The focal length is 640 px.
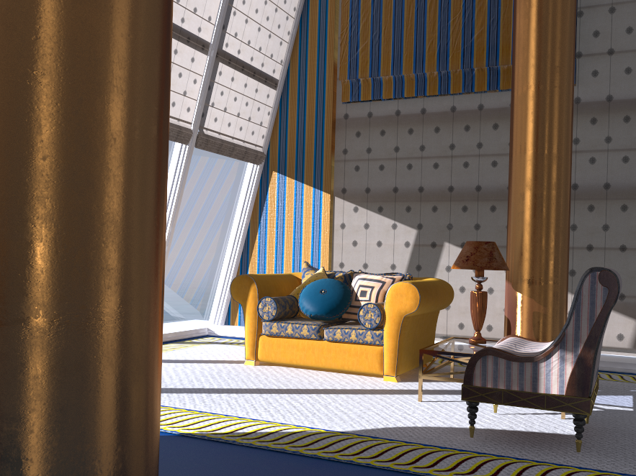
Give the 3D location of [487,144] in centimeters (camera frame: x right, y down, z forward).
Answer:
(187, -104, 700)

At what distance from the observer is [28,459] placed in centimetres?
111

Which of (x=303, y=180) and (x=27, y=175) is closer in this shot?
(x=27, y=175)

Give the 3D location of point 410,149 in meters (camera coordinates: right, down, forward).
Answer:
(1.07, -1.02, 7.39)

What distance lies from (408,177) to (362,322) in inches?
105

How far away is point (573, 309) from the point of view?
322 cm

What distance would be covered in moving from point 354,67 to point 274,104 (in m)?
1.14

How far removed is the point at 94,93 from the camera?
46.3 inches

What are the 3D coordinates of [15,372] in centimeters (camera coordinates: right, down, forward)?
(-51, 23, 110)

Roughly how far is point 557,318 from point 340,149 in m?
3.67

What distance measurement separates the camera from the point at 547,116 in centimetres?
501

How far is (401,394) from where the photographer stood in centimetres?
463

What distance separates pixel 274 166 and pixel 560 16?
4061 mm

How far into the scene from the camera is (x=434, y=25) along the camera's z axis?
7.17m

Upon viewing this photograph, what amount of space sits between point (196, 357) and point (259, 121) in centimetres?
316

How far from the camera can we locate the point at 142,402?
1267 millimetres

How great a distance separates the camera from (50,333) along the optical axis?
3.70 ft

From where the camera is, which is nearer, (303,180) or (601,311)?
(601,311)

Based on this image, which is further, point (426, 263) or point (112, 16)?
point (426, 263)

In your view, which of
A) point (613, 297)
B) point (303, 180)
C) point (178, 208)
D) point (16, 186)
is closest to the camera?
point (16, 186)

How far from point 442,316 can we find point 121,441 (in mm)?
6202

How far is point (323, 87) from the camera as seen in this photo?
25.9 ft

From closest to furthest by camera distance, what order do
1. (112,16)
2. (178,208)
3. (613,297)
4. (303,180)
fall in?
1. (112,16)
2. (613,297)
3. (178,208)
4. (303,180)
